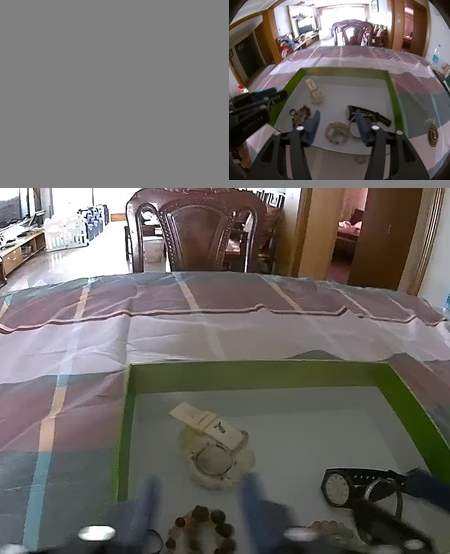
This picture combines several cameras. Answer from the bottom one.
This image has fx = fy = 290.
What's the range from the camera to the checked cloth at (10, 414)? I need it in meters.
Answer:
0.258 m, roughly.
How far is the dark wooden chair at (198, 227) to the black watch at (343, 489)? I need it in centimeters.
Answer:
Around 85.8 cm.
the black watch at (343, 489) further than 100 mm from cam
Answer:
yes
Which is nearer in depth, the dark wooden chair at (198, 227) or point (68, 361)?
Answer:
Going with point (68, 361).
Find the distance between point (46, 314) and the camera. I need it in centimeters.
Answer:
I'd say 44.5 cm.
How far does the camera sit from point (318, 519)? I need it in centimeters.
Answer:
21.1 cm from the camera.
